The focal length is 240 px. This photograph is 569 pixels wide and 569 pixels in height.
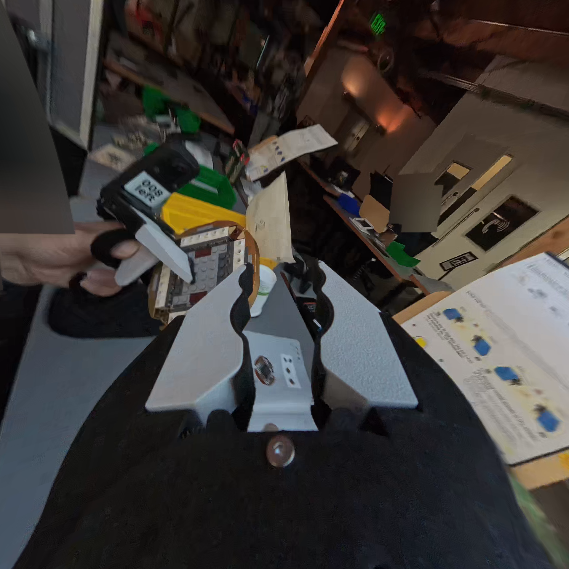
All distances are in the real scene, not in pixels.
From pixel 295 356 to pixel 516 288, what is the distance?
19.19 inches

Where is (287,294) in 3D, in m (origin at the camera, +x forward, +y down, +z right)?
(0.787, 0.032, 0.010)

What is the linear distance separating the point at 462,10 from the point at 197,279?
610.5 centimetres

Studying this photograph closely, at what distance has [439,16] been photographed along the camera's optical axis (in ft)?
13.273

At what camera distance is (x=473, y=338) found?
0.475 meters

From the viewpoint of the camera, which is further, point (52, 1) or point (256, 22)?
point (256, 22)

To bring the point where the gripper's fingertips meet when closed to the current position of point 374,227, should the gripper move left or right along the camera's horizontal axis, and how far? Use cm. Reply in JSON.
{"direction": "right", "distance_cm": 85.0}

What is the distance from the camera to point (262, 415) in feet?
1.498

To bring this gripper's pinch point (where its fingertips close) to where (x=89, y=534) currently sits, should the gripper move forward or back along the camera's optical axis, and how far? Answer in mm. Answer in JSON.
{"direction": "back", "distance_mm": 113}

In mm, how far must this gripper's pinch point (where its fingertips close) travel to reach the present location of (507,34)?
5670

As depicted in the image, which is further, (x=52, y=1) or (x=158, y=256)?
(x=52, y=1)

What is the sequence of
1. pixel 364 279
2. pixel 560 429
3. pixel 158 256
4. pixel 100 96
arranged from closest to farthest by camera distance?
pixel 158 256 → pixel 560 429 → pixel 100 96 → pixel 364 279

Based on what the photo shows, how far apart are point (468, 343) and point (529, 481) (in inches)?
8.58

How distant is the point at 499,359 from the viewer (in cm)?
44.4

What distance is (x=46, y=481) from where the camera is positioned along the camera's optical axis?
0.269 metres

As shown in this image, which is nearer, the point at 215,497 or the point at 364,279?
the point at 215,497

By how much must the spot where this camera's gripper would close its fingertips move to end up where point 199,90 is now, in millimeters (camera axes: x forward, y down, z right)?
(1944, -1688, -750)

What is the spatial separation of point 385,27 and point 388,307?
5.266 metres

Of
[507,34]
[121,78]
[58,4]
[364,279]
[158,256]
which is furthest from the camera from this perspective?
[507,34]

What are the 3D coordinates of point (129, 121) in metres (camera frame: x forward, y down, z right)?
(1.090, -0.747, -0.706)

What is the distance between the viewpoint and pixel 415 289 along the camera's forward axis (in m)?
4.578

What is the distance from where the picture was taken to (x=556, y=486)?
2.478 meters

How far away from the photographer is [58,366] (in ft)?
1.124

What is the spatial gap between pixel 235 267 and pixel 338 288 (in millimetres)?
101

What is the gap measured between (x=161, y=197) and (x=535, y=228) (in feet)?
16.268

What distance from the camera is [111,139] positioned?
0.892m

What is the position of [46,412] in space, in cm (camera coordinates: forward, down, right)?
(30.5, 16.4, -30.3)
